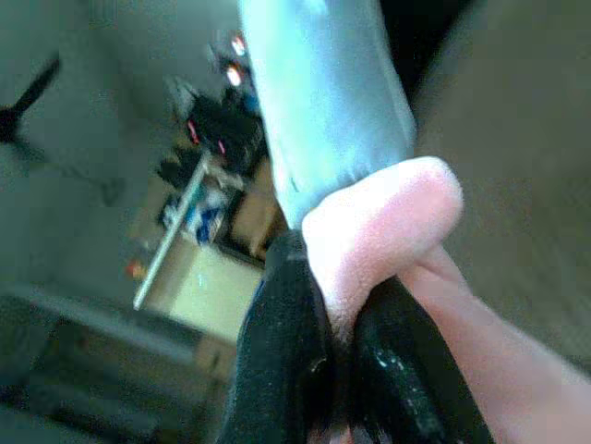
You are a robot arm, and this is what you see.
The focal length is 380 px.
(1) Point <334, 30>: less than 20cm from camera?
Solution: No
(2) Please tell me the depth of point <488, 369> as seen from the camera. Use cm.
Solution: Approx. 8.0cm
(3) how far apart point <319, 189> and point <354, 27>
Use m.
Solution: Approx. 0.191m
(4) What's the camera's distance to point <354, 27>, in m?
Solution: Approx. 0.429m
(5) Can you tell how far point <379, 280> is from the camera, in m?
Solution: Approx. 0.067m
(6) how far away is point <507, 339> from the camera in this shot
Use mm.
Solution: Approx. 81mm
